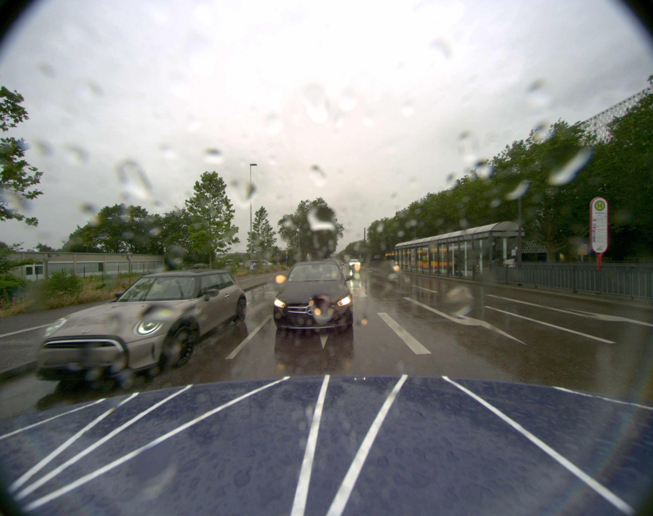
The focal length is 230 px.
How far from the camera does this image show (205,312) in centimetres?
429

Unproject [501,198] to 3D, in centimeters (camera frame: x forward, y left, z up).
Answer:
(3167, -2401, 859)

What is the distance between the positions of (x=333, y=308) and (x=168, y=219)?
65602 millimetres

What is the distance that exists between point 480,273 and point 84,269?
53520 millimetres

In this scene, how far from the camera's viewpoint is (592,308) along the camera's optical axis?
6.63 m

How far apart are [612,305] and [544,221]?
144 ft

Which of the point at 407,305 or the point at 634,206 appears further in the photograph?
the point at 634,206

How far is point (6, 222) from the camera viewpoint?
7.22 m

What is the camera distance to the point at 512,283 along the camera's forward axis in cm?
1040

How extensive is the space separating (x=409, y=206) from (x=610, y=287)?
224 feet

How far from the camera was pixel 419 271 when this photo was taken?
68.5 feet

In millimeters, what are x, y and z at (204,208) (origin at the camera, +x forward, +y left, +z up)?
(17518, 9411, 3944)

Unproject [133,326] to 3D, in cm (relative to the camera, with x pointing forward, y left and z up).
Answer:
(319, 270, -92)

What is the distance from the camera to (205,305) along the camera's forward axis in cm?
430

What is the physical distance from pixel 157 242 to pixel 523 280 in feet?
225

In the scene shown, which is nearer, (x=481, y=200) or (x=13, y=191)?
(x=13, y=191)

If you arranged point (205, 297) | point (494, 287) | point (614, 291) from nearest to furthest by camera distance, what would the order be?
point (205, 297), point (614, 291), point (494, 287)

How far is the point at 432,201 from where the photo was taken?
58804 mm

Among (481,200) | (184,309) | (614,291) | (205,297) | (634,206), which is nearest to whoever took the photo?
(184,309)

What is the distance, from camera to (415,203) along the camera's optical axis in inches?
2383

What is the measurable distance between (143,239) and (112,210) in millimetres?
8802

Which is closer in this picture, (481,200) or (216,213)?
(216,213)

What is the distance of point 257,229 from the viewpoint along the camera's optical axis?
30.8 m
